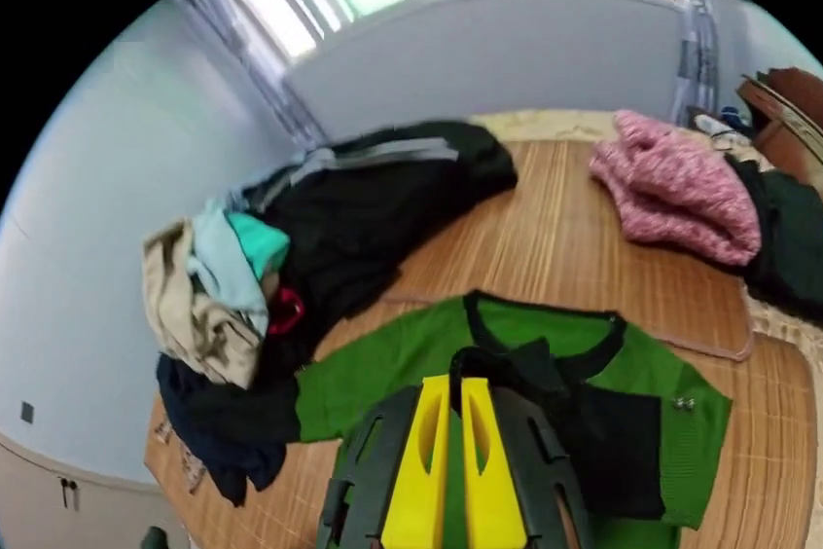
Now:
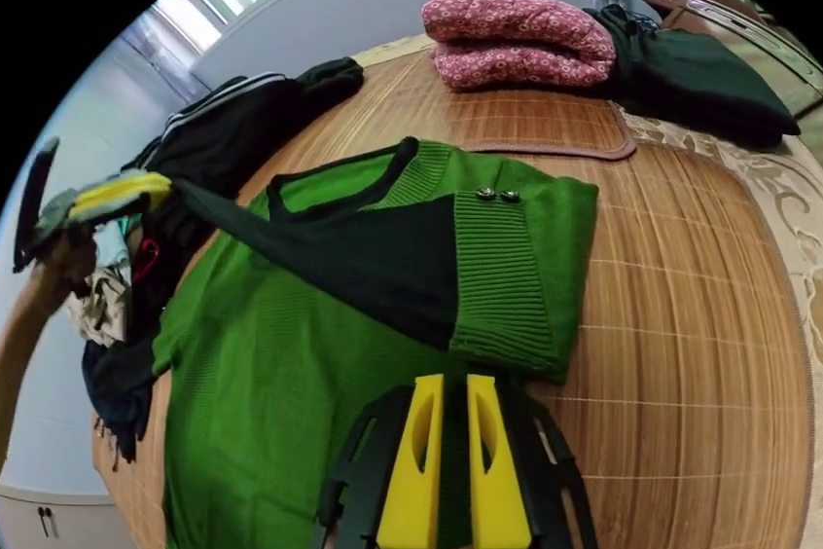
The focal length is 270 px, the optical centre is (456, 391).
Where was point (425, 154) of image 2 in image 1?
[631, 337]
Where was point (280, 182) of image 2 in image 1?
[478, 297]
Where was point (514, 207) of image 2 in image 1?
[690, 415]
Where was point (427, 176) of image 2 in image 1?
[631, 362]
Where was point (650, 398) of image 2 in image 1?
[727, 532]
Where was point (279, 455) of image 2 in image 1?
out of view
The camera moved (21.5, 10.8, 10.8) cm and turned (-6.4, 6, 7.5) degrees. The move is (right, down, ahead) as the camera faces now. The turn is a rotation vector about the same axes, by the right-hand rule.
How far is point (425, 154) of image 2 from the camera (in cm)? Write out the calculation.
Match in image 1: (631, 337)
Lens distortion: too large to triangulate
Depth ~ 21.2 cm
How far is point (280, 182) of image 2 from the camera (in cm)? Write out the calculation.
Match in image 1: (478, 297)
Lens distortion: too large to triangulate
Depth ~ 26.1 cm
